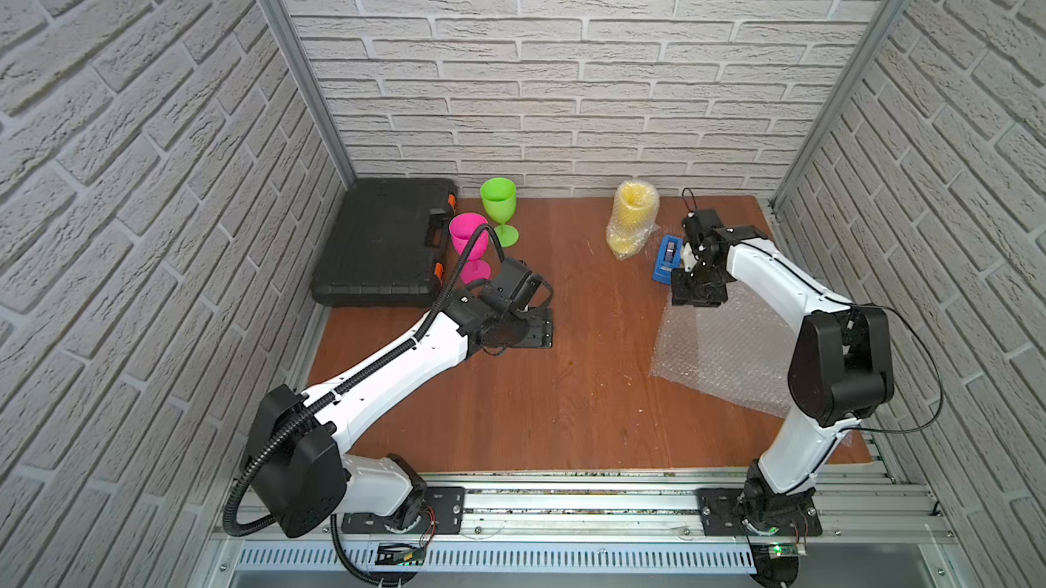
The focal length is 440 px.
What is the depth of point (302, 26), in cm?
90.3
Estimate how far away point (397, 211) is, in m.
1.113
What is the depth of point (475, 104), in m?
1.046
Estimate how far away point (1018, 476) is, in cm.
63.0
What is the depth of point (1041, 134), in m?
0.593
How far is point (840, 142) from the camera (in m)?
1.023
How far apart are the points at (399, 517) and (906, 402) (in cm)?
91.9
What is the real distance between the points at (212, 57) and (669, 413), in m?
1.024
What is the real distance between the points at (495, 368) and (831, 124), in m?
0.949
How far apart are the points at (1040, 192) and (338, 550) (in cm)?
116.1
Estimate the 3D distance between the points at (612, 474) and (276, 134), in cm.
93.6
